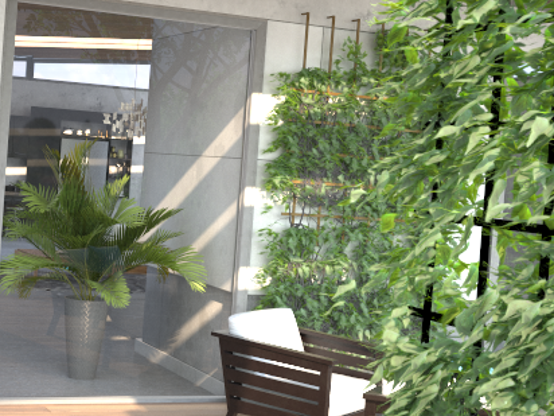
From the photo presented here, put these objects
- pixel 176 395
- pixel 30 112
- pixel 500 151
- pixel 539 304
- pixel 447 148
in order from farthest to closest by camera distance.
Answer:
pixel 176 395 > pixel 30 112 > pixel 447 148 > pixel 500 151 > pixel 539 304

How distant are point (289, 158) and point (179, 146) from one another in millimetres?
767

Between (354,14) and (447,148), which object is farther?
(354,14)

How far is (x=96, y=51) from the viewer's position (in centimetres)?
774

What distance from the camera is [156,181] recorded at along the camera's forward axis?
26.2 feet

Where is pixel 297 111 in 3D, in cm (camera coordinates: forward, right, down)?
(819, 14, -67)

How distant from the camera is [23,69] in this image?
754 centimetres

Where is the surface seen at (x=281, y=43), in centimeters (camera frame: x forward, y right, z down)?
(829, 3, -114)

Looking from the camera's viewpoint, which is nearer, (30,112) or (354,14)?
(30,112)

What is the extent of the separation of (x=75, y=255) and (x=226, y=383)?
1.47m

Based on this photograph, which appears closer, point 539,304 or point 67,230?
point 539,304

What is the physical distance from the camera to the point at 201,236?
26.7 feet

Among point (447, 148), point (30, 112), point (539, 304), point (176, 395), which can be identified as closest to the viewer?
point (539, 304)

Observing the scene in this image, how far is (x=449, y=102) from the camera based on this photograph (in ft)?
8.59

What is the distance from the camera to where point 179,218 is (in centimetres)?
806

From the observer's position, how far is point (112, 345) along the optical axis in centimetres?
791

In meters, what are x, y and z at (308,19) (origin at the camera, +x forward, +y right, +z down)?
(8.22, 0.22, -1.30)

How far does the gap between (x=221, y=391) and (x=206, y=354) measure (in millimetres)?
284

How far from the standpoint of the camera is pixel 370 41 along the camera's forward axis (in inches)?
338

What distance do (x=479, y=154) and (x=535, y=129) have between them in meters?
0.28

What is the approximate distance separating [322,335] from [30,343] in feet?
6.19

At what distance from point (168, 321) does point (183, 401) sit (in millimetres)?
561

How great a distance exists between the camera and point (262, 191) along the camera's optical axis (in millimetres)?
8296
